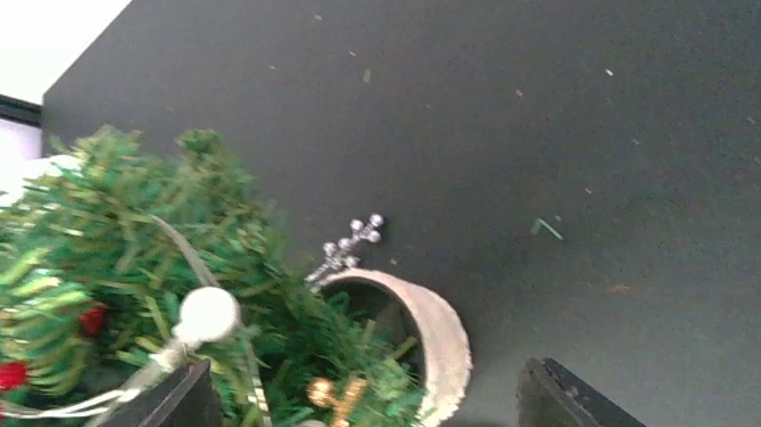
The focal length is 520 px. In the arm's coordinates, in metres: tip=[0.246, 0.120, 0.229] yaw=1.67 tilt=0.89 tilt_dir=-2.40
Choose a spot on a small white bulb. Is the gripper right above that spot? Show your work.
Small white bulb: at (210, 310)
Where the gripper would land: (625, 343)
Error right in the image ≈ -0.065 m
Error up in the image ≈ 0.014 m
Image right, in the arm's axes = (cos(yaw), sin(yaw)) = (cos(1.67), sin(1.67)) = (-0.099, 0.995)
Image up, in the arm's axes = (-sin(yaw), cos(yaw)) = (-0.995, -0.099)
Move = error right × image right + error up × image up = -0.065 × (-0.099, 0.995) + 0.014 × (-0.995, -0.099) = (-0.007, -0.066) m
Goal = tip + move = (0.246, 0.120) + (-0.007, -0.066) = (0.239, 0.054) m
Distance to move = √((-0.007)² + (-0.066)²) = 0.066 m
Lined up (within 0.02 m)? 0.066 ≥ 0.02, so no
